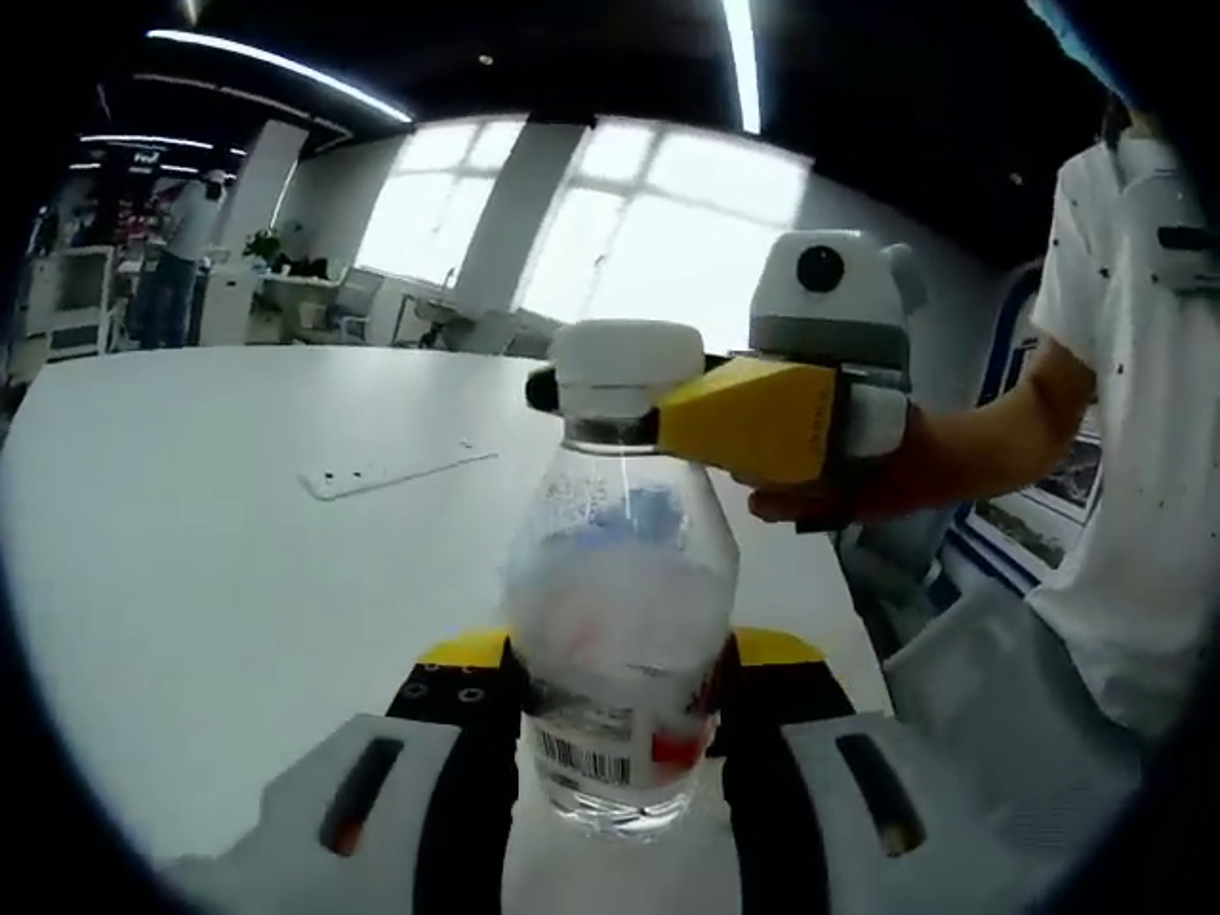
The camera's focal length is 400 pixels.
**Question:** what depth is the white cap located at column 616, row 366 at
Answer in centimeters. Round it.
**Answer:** About 7 cm

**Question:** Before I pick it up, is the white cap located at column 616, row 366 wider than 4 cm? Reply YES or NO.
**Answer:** NO

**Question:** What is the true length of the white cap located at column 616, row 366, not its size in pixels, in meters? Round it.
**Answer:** About 0.03 m

